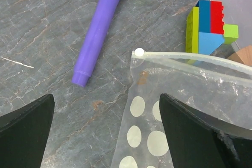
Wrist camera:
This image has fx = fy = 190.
In camera coordinates, the zipper at pixel 206,60 has a depth of 28.3 cm.
To line up with the purple-handled brush at pixel 99,28, the gripper must shift left.
In camera coordinates, the purple-handled brush at pixel 99,28 has a depth of 31.2 cm.
Relative to the gripper, the zipper at pixel 206,60 is on the right.
